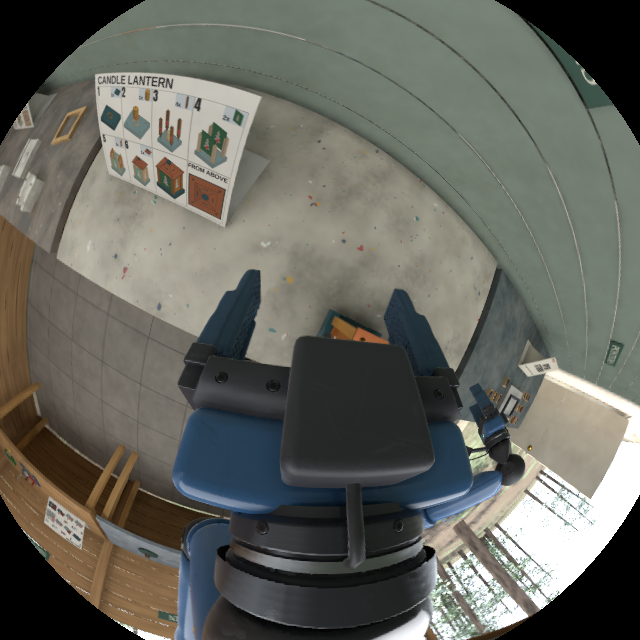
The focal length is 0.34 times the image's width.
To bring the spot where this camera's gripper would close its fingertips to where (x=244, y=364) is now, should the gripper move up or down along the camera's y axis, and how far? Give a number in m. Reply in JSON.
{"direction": "down", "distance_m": 0.034}

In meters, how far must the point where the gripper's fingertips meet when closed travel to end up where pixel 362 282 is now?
0.395

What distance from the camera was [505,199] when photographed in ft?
1.206

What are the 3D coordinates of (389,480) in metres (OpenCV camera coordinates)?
(0.015, 0.035, 0.037)

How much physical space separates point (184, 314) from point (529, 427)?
125.12 inches

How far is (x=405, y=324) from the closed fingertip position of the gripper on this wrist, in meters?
0.061

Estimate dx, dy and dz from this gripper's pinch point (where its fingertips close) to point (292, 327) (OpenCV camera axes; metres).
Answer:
(-0.069, 0.036, 0.356)

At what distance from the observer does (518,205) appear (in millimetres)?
349

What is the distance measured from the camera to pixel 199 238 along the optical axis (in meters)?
0.417

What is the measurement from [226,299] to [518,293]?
1195mm

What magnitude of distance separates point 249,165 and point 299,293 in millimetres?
333

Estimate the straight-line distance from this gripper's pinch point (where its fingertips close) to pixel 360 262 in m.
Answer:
0.395

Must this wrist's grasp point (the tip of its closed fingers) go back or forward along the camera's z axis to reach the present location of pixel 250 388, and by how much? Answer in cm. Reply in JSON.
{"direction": "back", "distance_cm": 9.2}

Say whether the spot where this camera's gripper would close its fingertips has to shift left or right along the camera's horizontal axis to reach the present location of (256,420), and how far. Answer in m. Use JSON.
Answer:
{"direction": "left", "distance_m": 0.023}

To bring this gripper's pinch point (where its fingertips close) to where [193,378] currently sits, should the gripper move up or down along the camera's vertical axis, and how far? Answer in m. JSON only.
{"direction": "down", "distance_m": 0.041}

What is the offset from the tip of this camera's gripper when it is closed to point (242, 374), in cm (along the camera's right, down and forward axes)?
(-3.0, 3.7, -8.8)

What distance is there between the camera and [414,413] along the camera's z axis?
42 millimetres

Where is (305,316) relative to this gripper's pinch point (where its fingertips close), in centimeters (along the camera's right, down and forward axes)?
(-3.9, 1.0, 35.8)

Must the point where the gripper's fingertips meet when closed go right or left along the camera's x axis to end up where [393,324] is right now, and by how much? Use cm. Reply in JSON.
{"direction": "right", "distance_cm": 4.6}

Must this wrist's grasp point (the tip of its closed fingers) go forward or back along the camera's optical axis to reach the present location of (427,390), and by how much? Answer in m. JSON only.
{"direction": "back", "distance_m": 0.084}
